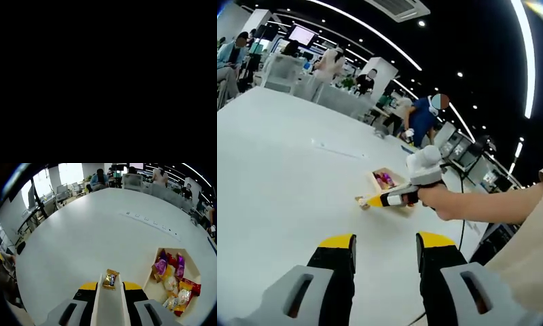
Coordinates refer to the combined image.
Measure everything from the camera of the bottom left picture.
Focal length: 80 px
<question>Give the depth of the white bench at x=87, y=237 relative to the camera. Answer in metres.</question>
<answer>Approx. 0.229 metres</answer>
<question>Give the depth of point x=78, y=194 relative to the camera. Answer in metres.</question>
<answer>Approx. 3.245 metres</answer>
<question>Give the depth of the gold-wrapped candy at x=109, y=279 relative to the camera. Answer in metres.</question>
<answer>Approx. 0.142 metres</answer>
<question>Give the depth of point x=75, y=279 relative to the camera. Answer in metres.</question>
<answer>Approx. 0.150 metres</answer>
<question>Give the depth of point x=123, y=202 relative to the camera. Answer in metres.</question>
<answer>Approx. 0.403 metres</answer>
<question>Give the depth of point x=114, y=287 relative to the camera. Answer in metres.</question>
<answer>Approx. 0.135 metres</answer>
